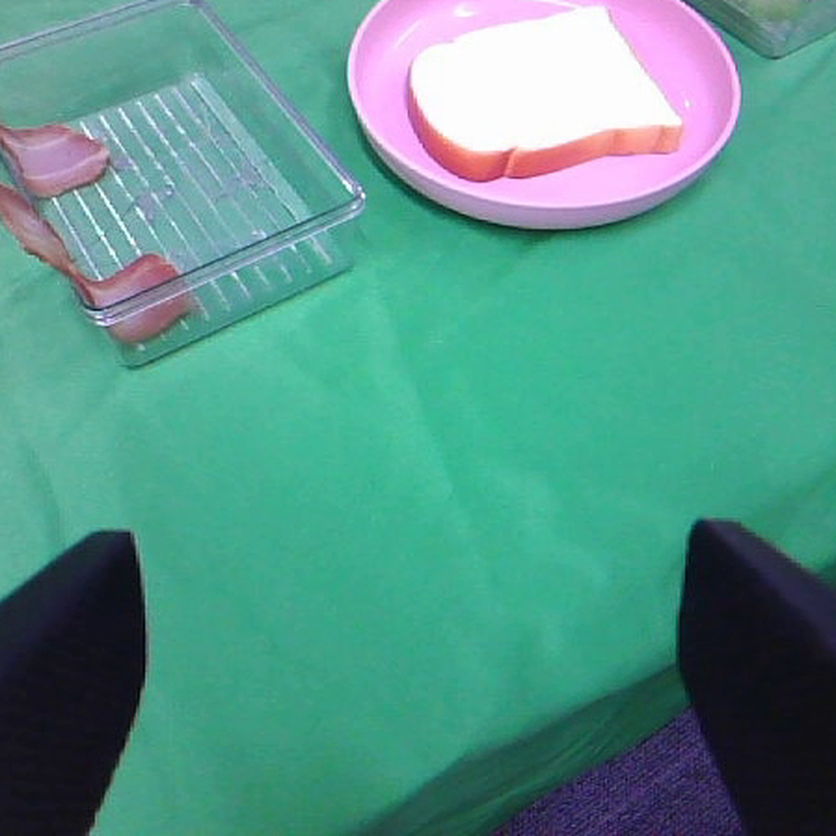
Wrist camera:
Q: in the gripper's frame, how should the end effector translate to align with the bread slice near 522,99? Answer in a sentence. The in-plane displacement between the gripper axis and the bread slice near 522,99 amounts to 65 millimetres right and 23 millimetres up.
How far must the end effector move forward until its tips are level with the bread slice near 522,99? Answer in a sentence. The forward distance from the fingertips along the approach axis to the bread slice near 522,99 is 403 millimetres.
